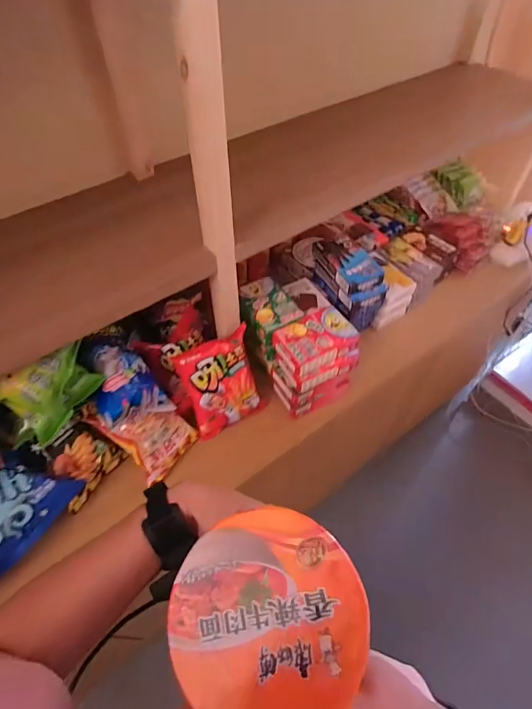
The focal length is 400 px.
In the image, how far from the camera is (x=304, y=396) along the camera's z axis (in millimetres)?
769

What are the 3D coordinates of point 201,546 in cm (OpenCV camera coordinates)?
(-4.7, 14.1, 29.3)

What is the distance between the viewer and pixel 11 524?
0.614 meters

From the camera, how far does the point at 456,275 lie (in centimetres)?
103.0

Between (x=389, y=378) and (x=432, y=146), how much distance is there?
0.622 metres

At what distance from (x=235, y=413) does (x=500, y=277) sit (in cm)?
77.6

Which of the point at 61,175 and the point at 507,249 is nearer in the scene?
the point at 61,175

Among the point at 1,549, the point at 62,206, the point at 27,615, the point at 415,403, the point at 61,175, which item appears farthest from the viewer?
the point at 415,403

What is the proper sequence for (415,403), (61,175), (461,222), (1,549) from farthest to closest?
(415,403), (461,222), (61,175), (1,549)

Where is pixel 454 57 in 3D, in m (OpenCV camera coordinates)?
(0.495, -0.782, 1.054)

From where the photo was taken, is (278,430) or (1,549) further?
(278,430)

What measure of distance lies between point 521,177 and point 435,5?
1.571 feet

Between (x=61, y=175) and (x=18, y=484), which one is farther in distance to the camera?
(x=61, y=175)

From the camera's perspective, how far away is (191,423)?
0.774 m

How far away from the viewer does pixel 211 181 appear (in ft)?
1.698

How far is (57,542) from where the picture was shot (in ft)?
2.230

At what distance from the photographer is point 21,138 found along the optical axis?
2.302ft

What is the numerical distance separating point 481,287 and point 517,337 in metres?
0.626

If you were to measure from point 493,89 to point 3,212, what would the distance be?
1141mm

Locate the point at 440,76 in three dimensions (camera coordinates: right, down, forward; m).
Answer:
(0.422, -0.675, 0.972)

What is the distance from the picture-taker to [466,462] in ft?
5.343

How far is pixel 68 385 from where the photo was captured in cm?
60.3

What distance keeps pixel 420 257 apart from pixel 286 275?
331 millimetres
